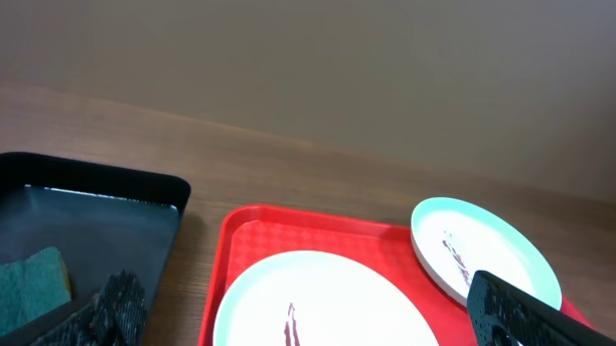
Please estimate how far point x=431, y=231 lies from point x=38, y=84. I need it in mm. about 664 mm
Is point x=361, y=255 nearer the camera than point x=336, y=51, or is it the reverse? point x=361, y=255
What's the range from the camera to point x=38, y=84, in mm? about 541 mm
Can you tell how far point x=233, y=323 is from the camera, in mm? about 259 mm
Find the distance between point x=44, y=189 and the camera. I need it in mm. about 338 mm
